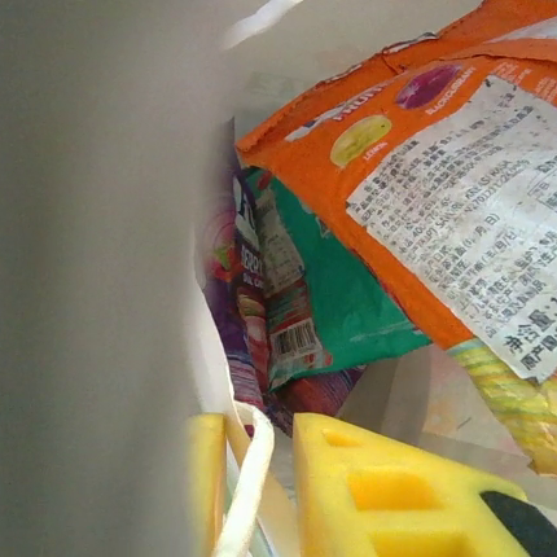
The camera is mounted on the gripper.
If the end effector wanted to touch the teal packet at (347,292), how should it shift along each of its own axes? right: 0.047 m; down: 0.062 m; forward: 0.156 m
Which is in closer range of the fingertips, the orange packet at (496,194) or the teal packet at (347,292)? the orange packet
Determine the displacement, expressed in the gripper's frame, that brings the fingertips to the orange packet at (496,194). right: 0.049 m; up: 0.036 m; forward: 0.031 m
